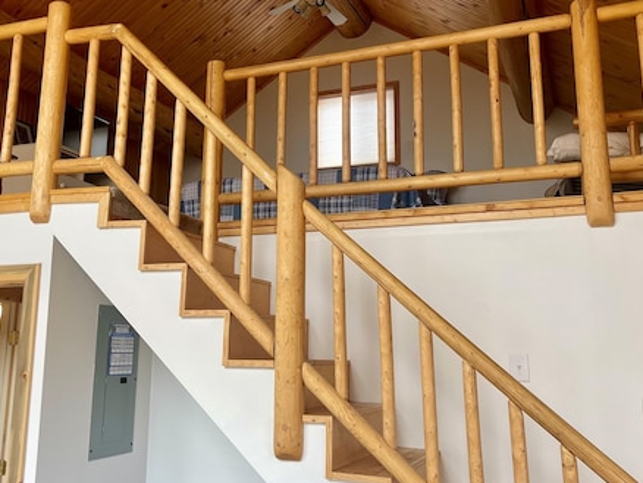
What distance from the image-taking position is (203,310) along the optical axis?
2.56 meters

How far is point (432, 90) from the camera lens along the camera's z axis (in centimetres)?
656

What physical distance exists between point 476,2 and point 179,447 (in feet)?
12.9

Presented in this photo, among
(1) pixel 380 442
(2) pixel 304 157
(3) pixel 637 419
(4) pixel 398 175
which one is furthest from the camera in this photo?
(2) pixel 304 157

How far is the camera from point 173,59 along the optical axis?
6.26 m

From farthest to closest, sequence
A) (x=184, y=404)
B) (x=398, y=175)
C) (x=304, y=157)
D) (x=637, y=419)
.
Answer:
(x=304, y=157) → (x=398, y=175) → (x=184, y=404) → (x=637, y=419)

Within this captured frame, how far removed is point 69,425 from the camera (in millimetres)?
3097

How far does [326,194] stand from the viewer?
3155 mm

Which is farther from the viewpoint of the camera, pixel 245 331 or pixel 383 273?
pixel 245 331

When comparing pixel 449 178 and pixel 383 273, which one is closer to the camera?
pixel 383 273

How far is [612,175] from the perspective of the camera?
9.57 ft

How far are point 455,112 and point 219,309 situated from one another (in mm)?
1360

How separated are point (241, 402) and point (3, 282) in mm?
1449

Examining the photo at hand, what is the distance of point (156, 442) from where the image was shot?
3.75m

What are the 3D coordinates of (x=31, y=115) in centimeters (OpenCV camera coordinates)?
(-263, -114, 592)

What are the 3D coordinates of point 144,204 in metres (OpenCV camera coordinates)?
(-0.72, -0.15, 2.70)

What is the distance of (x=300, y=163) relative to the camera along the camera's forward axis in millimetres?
6854

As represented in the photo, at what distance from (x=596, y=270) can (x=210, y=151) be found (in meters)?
1.65

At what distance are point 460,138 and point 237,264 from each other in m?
1.33

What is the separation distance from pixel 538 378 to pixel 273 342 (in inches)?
46.2

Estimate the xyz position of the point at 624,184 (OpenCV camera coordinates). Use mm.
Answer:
(1350, -257, 3030)

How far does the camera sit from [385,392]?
2.27 m
